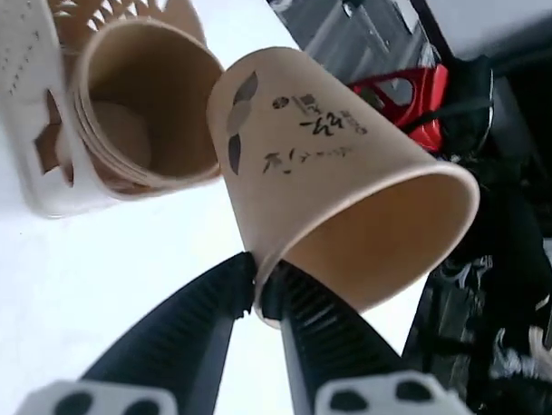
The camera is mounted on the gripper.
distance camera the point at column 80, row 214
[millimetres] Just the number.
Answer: 314
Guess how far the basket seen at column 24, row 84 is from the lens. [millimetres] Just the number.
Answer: 243
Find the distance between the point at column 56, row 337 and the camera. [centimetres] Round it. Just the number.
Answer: 30
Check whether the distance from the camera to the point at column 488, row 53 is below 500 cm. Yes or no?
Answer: Yes.
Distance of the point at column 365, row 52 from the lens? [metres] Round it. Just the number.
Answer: 1.60
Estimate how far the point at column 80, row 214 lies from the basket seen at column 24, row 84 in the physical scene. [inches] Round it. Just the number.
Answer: 4
